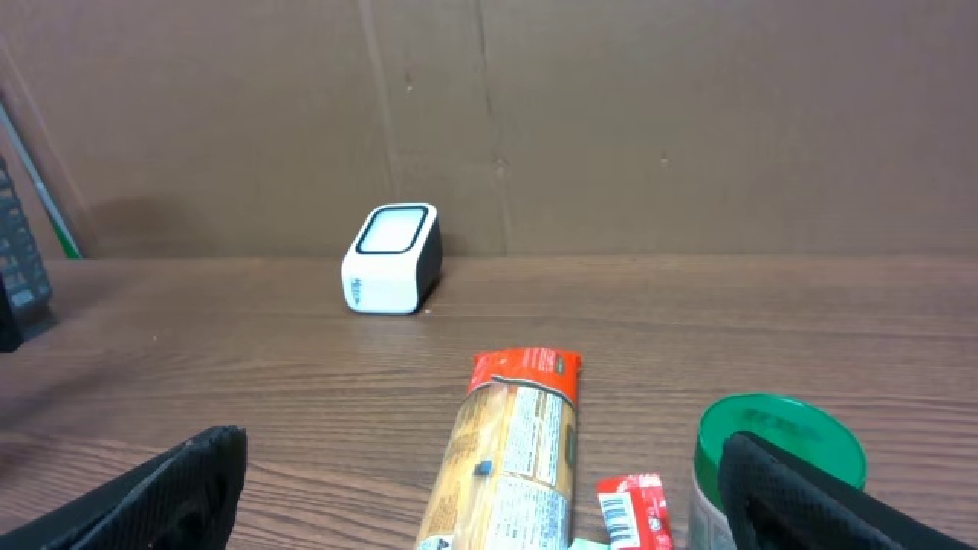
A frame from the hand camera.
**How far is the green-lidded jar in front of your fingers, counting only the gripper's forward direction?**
11.0cm.

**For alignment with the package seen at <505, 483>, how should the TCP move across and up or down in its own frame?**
Right 1.1cm / down 14.9cm.

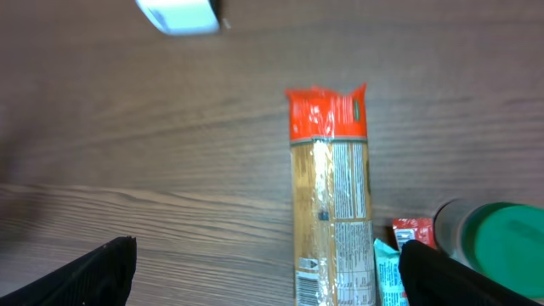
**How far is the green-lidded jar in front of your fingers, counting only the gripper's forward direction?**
8.9cm.

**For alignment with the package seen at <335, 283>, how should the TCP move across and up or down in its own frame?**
Right 6.3cm / down 15.5cm.

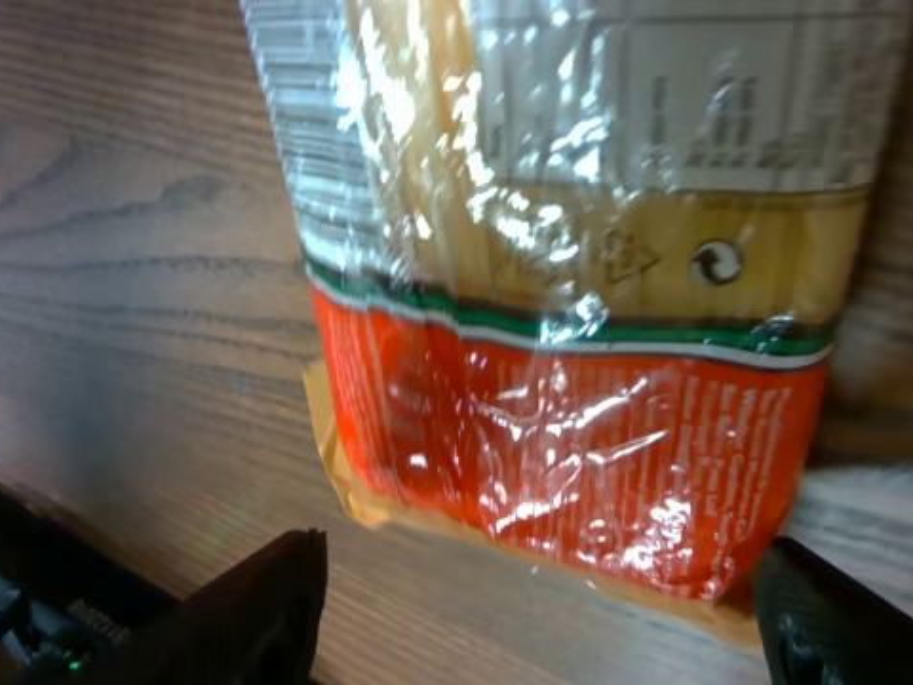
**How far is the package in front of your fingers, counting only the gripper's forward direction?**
0.6cm.

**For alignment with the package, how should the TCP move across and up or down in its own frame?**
Right 0.5cm / up 5.9cm.

